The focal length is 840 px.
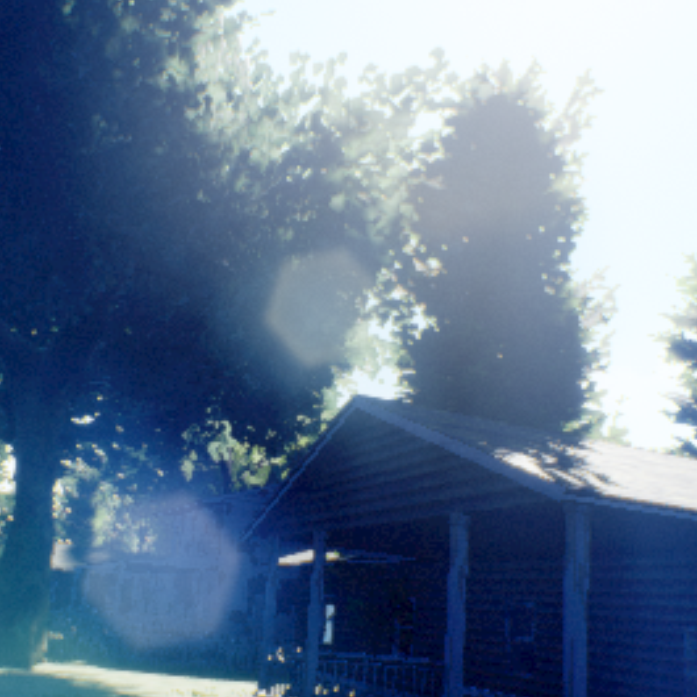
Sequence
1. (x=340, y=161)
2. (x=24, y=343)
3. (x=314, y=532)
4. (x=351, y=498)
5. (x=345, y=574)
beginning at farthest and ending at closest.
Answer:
(x=24, y=343)
(x=345, y=574)
(x=340, y=161)
(x=314, y=532)
(x=351, y=498)

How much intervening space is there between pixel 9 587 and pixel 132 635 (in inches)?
265

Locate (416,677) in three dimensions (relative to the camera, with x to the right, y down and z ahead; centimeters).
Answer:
(168, 866, 2158)

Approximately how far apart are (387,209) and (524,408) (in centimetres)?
710

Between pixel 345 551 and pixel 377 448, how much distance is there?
5939mm

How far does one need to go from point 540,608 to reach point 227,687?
1545 centimetres

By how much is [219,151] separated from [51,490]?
14.9 meters

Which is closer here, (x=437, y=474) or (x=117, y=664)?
(x=437, y=474)

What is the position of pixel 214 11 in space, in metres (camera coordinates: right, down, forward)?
(-4.61, -10.91, 28.45)

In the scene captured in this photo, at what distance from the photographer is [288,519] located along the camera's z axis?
18372 mm

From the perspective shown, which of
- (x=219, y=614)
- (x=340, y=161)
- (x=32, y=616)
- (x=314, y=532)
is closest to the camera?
(x=314, y=532)

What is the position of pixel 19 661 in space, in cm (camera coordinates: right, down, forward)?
(-1195, 1139, 2838)

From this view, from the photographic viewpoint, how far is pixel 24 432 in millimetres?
31946

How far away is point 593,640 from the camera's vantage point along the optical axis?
54.1 ft

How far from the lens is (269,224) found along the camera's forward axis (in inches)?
1108

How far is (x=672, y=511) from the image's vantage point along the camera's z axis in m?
10.3

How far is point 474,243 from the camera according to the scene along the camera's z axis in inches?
1068

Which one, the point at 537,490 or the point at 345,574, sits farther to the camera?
the point at 345,574

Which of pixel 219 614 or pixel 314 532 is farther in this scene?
pixel 219 614

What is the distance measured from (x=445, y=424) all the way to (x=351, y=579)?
13705 millimetres

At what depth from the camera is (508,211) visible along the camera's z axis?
2655 centimetres

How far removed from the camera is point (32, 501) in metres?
31.4

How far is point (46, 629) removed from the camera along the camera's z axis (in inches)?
1218
